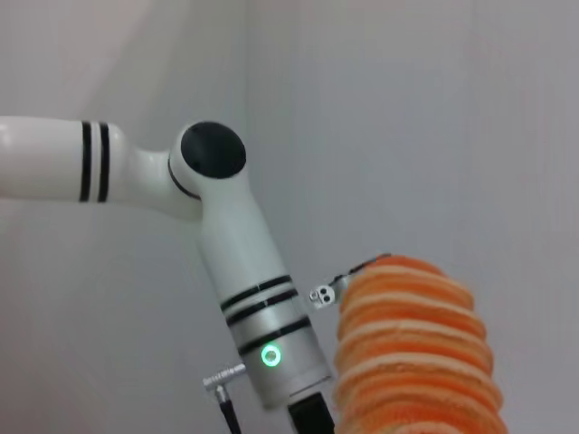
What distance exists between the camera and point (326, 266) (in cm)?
92.0

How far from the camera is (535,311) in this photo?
581 mm

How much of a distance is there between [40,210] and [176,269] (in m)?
0.336

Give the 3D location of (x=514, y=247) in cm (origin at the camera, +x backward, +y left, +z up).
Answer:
(-60.4, -23.9, -3.2)

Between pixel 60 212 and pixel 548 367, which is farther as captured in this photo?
pixel 60 212

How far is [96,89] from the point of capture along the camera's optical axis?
1110mm

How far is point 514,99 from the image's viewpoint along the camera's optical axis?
60.0 cm

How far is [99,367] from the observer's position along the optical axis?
1305mm

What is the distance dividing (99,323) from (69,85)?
1.784ft

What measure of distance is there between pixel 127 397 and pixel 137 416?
2.09 inches

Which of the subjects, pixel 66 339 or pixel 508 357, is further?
pixel 66 339

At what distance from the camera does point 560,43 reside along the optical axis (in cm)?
54.9

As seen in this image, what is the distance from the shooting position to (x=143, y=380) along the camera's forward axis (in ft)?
4.282

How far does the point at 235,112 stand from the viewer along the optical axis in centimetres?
110.5

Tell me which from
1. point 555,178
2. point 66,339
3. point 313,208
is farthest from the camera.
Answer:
point 66,339

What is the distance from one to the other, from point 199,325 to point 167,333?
0.077 meters

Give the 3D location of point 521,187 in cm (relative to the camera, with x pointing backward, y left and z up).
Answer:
(-59.4, -24.3, 3.3)

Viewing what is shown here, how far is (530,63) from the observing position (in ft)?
1.906

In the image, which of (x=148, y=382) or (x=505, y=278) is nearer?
(x=505, y=278)

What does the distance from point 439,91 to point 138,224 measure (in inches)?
31.43

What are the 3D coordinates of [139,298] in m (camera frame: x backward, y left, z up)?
(-1.279, 0.362, -0.187)

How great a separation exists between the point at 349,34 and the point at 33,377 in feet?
3.516

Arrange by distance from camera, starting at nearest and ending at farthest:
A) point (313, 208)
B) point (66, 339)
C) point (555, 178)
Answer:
1. point (555, 178)
2. point (313, 208)
3. point (66, 339)
